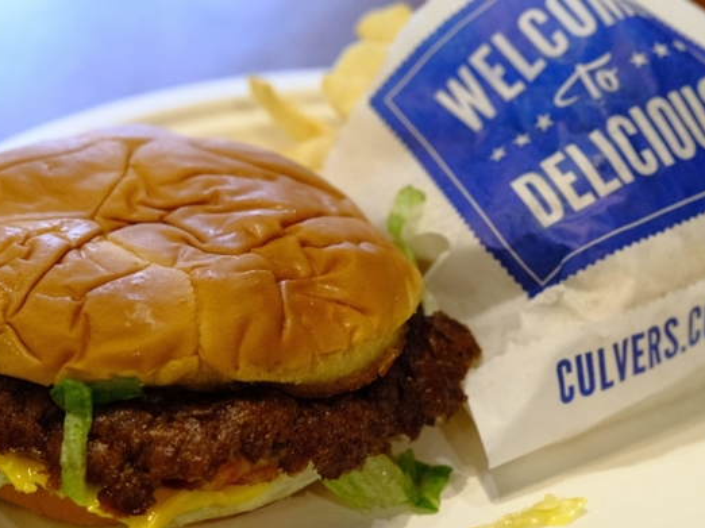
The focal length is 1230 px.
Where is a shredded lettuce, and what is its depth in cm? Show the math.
Position in the image: (81, 426)
Edges: (66, 496), (97, 381)
Size in pixels = √((97 - 66)² + (496 - 381)²) = 119 px
Actual size ≈ 2.2 cm
Depth = focal length × actual size / size in pixels = 1230 × 2.2 / 119 = 22.7 cm
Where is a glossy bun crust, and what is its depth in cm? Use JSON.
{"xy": [154, 265], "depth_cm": 23.9}
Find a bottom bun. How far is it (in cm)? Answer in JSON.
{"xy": [89, 517], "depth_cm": 25.1}
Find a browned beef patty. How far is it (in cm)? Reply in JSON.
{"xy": [196, 419], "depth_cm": 23.6}
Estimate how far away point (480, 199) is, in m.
0.30
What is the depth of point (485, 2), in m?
0.32
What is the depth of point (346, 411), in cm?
24.8
